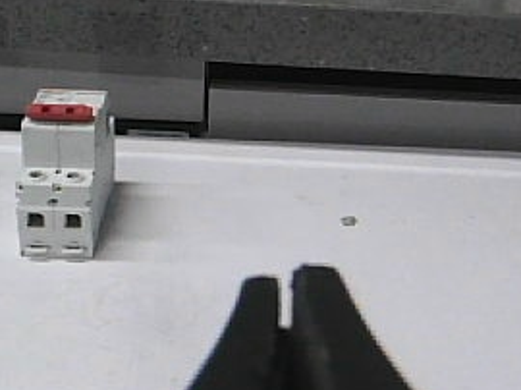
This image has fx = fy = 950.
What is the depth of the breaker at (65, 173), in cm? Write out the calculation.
Physical size ≈ 8.4 cm
Edge pixels: (65, 89), (65, 257)
Apparent size = 257 - 89 = 168 px
Depth = focal length × physical size / apparent size = 950 × 8.4 / 168 = 47.5 cm
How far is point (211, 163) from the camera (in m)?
0.568
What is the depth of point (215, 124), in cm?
60.0
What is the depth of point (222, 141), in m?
0.595
